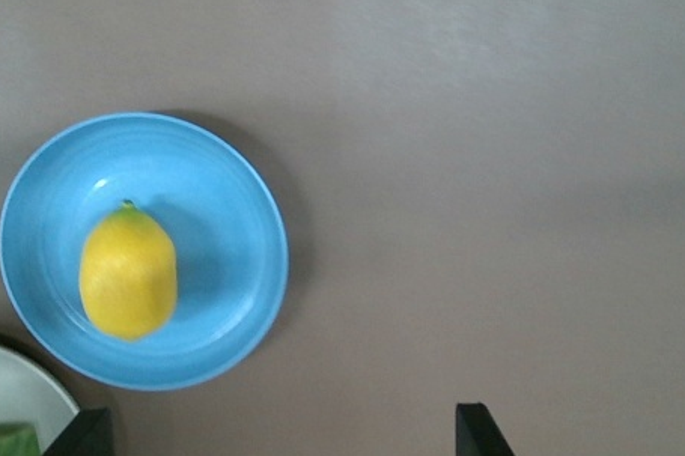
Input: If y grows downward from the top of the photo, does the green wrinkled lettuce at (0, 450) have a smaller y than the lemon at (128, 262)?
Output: no
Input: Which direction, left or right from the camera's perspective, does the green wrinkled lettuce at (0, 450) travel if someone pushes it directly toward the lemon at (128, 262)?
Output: right
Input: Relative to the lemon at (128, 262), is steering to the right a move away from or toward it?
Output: away from
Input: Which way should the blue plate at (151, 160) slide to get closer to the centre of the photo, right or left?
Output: right
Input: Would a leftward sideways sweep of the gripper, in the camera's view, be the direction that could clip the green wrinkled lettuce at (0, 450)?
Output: yes
